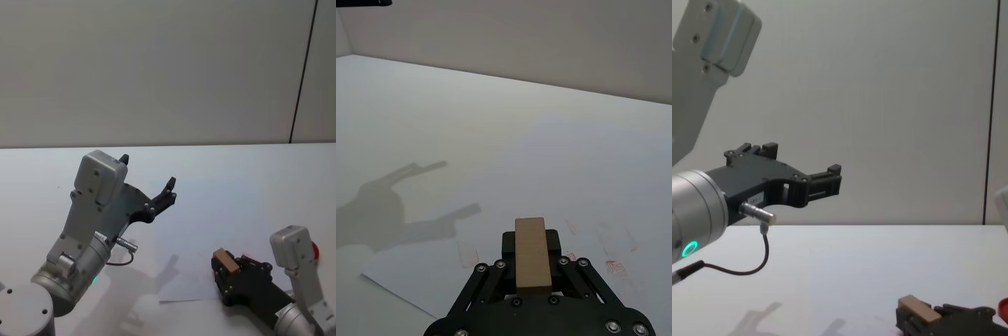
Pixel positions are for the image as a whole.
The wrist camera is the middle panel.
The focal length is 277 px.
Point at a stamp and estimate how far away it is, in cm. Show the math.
Pixel: (532, 254)
Endpoints: (515, 254), (548, 254)
Span in pixels = 548 − 515 = 33 px
Physical span ≈ 1.7 cm
Distance from the camera = focal length × physical span ÷ span in pixels = 277 × 1.7 ÷ 33 = 14.3 cm
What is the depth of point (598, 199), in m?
0.242
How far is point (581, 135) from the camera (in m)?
0.338
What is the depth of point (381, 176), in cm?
27.4
